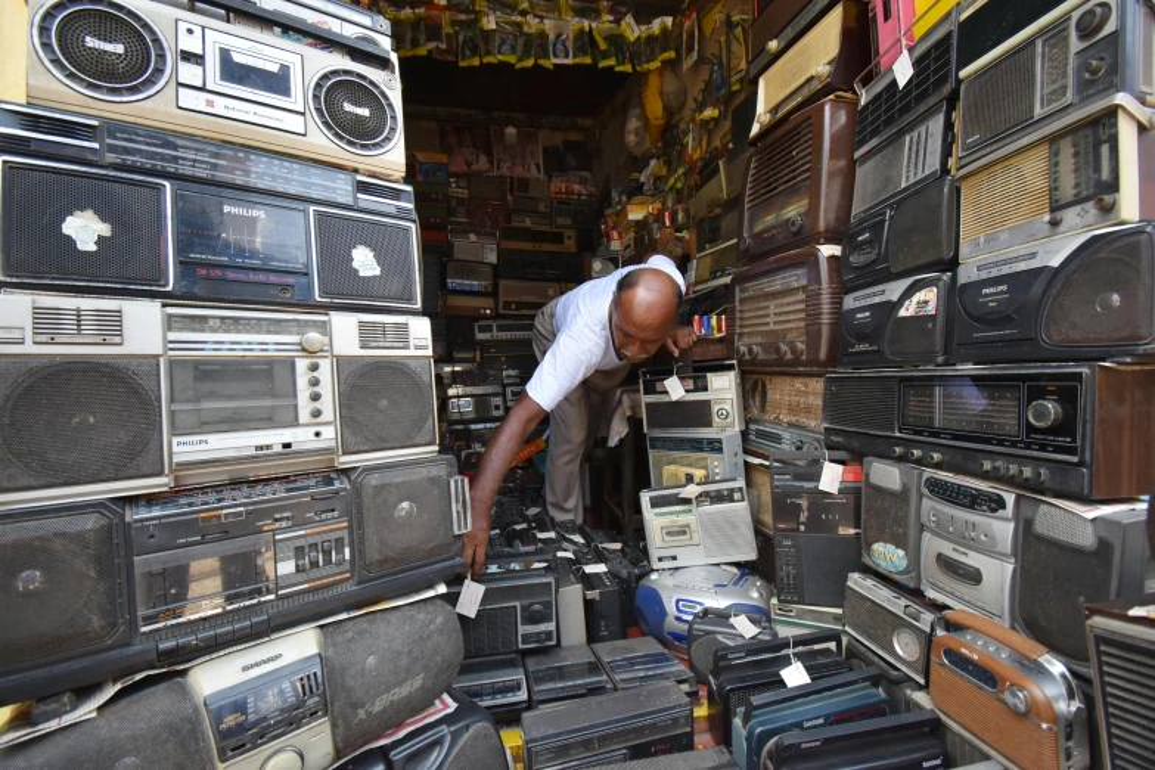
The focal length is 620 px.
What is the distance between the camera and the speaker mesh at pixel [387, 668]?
Looks like 100.9 cm.
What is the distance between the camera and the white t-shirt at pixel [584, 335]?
Looks like 166.8 cm.
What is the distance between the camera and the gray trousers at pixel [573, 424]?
Looks like 216.0 cm.
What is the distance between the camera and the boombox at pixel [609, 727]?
Looks like 109.1 cm.
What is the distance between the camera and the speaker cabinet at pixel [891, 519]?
Looks like 118.1 cm.
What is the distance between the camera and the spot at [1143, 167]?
Looks like 86.1 cm.
